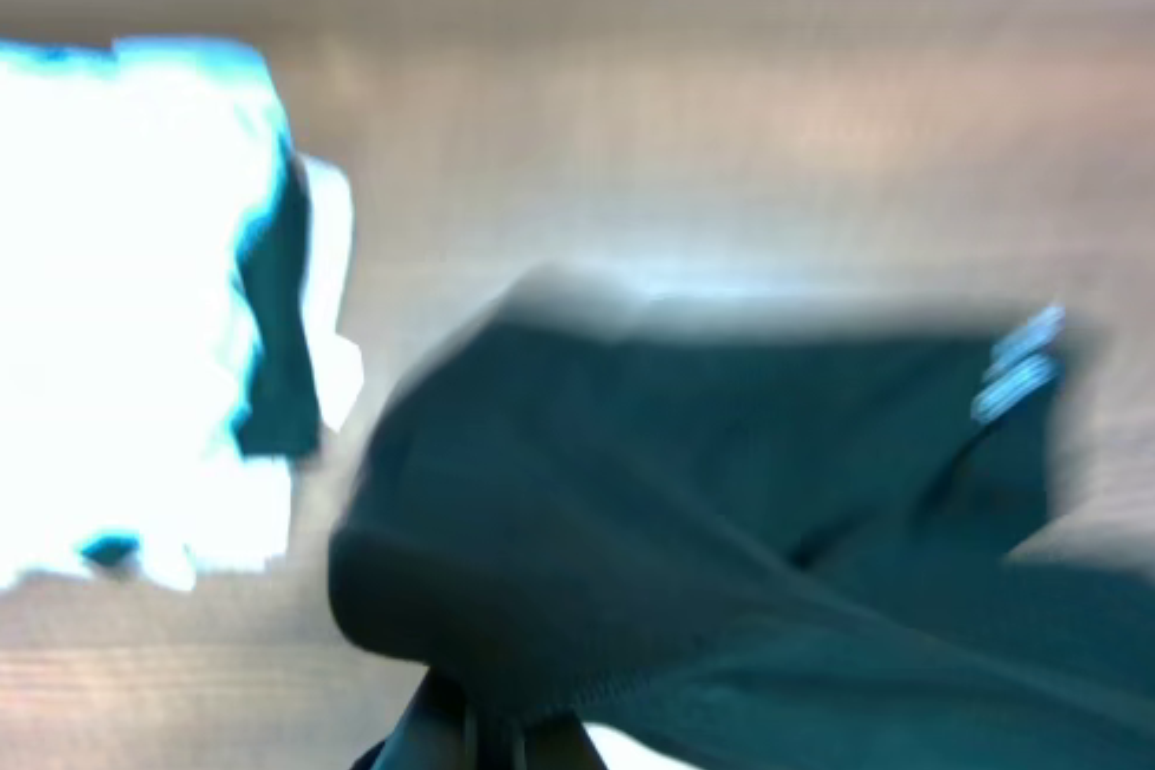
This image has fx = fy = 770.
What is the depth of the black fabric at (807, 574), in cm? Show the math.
True span ≈ 46.9 cm
Edge pixels: (331, 565), (1146, 581)
Span in the image = sqrt((1146 - 331)^2 + (581 - 565)^2) = 815 px
Depth = focal length * true span / span in the image = 770 * 46.9 / 815 = 44.3 cm
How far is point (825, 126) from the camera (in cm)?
49.8
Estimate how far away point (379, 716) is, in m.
0.425
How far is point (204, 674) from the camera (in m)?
0.428
